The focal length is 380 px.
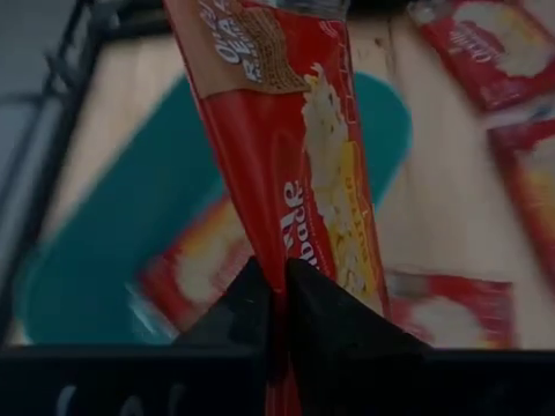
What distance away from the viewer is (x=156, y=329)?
12.45 inches

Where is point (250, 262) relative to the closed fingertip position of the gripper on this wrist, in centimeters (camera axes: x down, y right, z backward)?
(-0.6, -0.9, 1.1)

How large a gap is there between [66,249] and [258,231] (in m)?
0.23

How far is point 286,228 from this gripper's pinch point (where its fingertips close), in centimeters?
1.8

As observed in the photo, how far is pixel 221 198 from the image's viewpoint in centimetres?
37.1

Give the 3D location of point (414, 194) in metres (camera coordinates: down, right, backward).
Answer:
(-0.012, 0.124, -0.351)

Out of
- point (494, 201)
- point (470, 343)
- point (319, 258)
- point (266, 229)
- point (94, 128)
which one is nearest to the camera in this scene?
point (266, 229)

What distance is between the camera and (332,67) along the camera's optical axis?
0.14 meters

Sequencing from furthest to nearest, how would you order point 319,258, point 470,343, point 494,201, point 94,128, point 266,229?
point 94,128 → point 494,201 → point 470,343 → point 319,258 → point 266,229

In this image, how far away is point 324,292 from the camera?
81 millimetres

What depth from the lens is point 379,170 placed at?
293 mm

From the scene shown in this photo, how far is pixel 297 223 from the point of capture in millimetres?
107

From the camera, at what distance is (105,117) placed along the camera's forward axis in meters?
0.45

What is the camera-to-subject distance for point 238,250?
33.2 cm

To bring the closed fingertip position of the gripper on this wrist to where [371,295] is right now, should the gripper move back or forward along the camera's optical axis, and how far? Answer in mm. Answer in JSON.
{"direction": "forward", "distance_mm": 42}

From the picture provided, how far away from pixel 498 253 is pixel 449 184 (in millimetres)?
72

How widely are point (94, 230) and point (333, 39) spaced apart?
22.4 cm

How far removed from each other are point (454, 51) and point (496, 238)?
196 mm

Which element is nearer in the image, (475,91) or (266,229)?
(266,229)

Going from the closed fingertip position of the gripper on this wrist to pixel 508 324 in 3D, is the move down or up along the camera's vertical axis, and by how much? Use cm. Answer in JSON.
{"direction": "down", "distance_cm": 6.7}

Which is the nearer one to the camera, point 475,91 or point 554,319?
point 554,319

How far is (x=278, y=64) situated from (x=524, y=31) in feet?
1.31

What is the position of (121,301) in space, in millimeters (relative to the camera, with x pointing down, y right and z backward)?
(81, -135, -314)

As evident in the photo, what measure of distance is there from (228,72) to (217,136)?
17 mm

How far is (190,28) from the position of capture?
0.09 meters

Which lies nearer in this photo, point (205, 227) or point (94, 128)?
point (205, 227)

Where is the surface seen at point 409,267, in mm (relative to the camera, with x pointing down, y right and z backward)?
(50, 110, -323)
